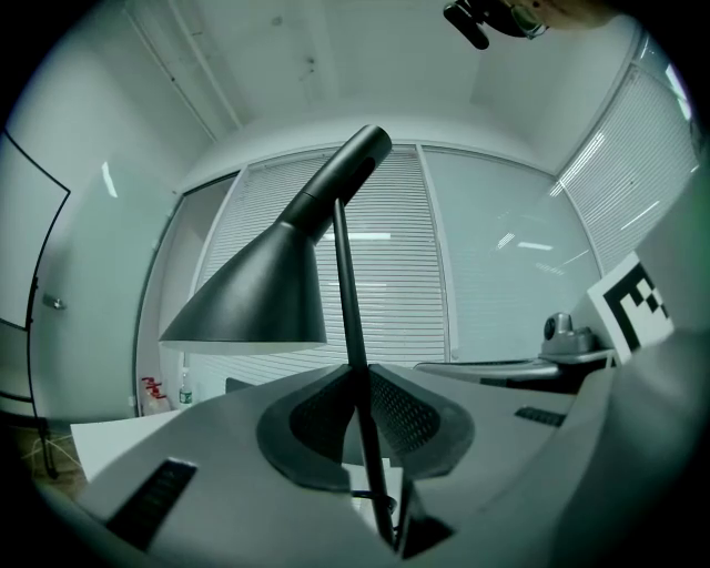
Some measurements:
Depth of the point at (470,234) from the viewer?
0.645 meters
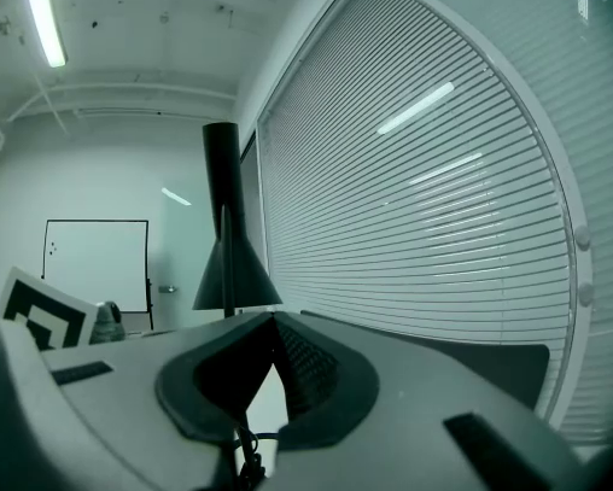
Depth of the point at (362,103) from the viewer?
0.495 meters
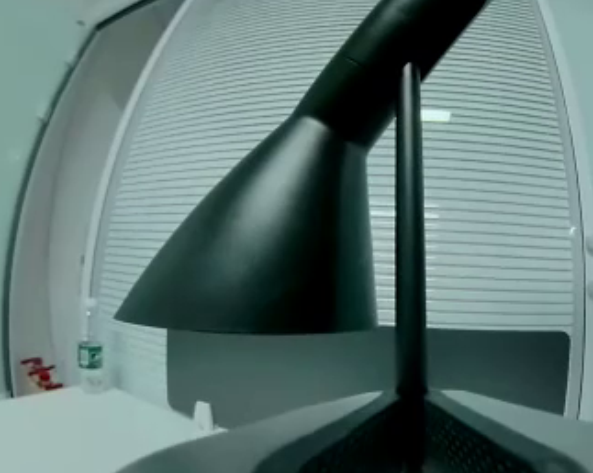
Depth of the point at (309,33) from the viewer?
0.695 meters
